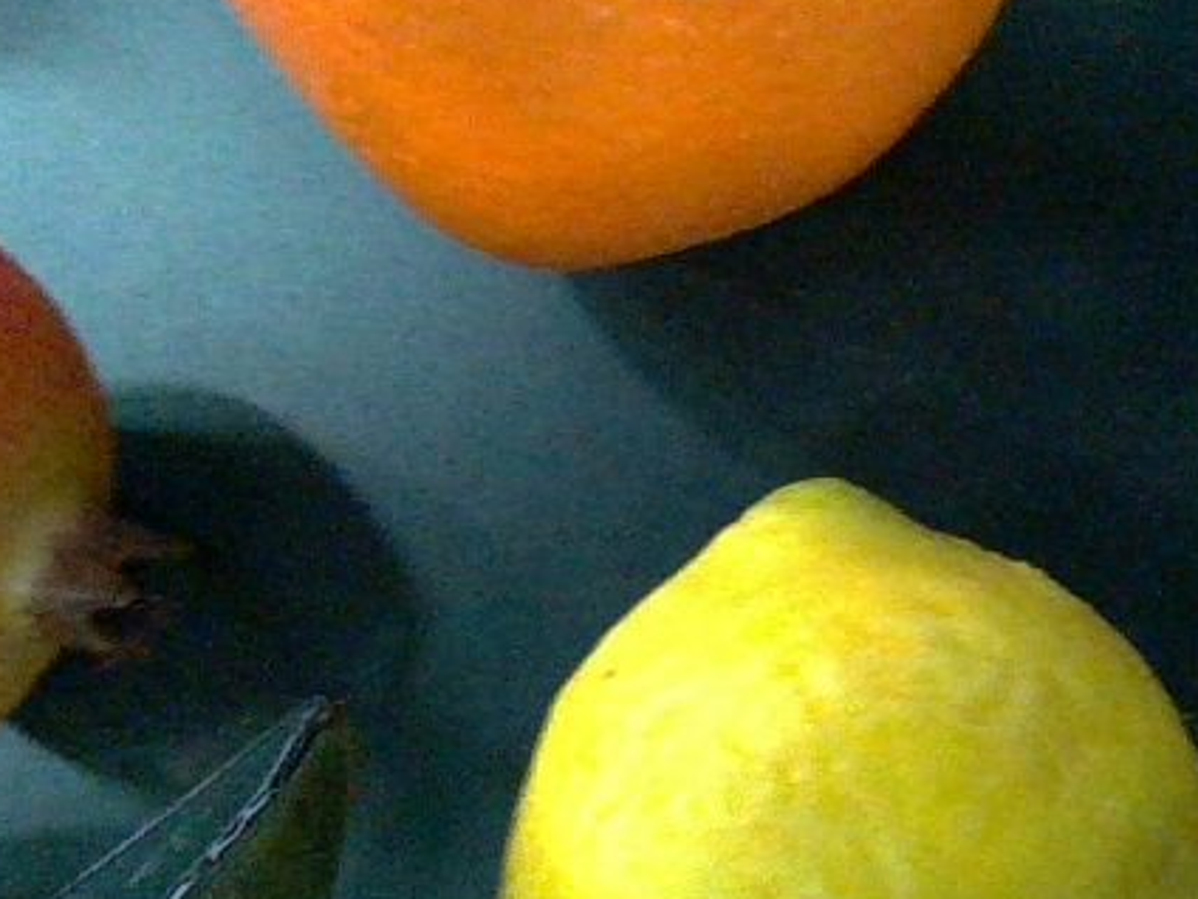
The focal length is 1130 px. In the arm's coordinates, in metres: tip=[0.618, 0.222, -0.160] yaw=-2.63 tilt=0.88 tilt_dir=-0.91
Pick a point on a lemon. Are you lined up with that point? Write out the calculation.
Lemon: pixel (866, 849)
Going straight down, the gripper lands at: (797, 744)
Error right in the picture ≈ 0.007 m
Error up in the picture ≈ -0.010 m
Picture right, in the arm's axes = (cos(yaw), sin(yaw)) = (cos(-2.63), sin(-2.63)) = (-0.872, -0.490)
Picture up, in the arm's axes = (-sin(yaw), cos(yaw)) = (0.490, -0.872)
Move = error right * picture right + error up * picture up = 0.007 * (-0.872, -0.490) + (-0.010) * (0.490, -0.872) = (-0.011, 0.005) m
Goal = tip + move = (0.618, 0.222) + (-0.011, 0.005) = (0.607, 0.227) m
Length of the move = sqrt((-0.011)^2 + 0.005^2) = 0.012 m
Lined up (within 0.02 m)? 0.012 < 0.02, so yes
